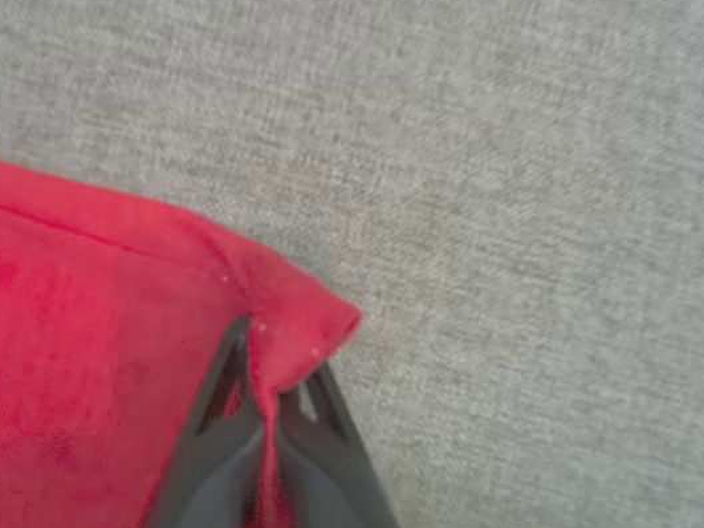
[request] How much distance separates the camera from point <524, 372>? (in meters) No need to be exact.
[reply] 0.11 metres
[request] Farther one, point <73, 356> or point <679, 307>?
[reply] point <679, 307>
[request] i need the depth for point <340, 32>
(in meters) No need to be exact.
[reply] 0.11 metres
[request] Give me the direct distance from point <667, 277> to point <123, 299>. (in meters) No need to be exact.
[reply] 0.09 metres
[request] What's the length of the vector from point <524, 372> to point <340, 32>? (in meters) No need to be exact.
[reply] 0.06 metres
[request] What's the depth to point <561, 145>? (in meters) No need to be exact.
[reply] 0.11 metres
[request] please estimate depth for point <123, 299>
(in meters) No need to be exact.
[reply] 0.10 metres
